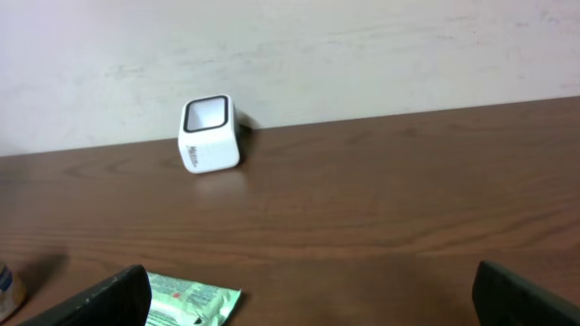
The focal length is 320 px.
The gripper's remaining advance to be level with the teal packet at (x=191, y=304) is 12 centimetres.
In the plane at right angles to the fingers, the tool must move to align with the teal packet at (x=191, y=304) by 10 centimetres to the left and 13 centimetres down.
